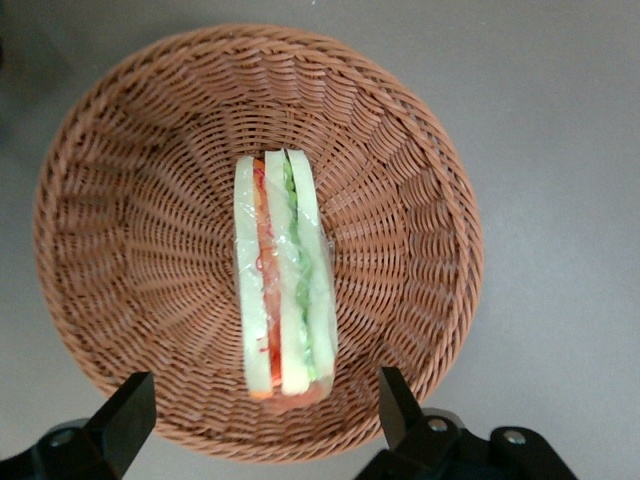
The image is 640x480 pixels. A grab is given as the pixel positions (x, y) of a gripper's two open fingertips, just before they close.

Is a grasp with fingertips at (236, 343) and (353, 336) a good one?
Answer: Yes

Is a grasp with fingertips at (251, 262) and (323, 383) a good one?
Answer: No

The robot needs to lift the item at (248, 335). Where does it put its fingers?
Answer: [[231, 321], [347, 301]]

